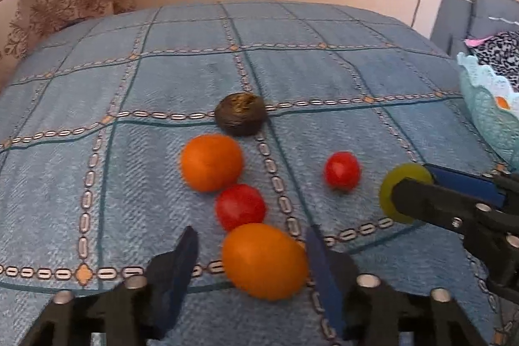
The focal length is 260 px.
Looking at this photo, what's the depth of the blue checked bedspread @ <43, 181>?
Looks like 15.1 centimeters.

Which is closer: the green tomato @ <387, 181>, the dark brown fruit @ <241, 114>?
Looks like the green tomato.

Is the dark brown fruit @ <241, 114> more than 2.3 centimeters in width? Reply YES or NO.
YES

What's the 3D distance the dark brown fruit @ <241, 114> to the red tomato @ <241, 206>?
Just about 8.0 centimeters.

What's the range from the camera to the red tomato @ <241, 206>?
The camera is 13.6 centimeters from the red tomato @ <241, 206>.

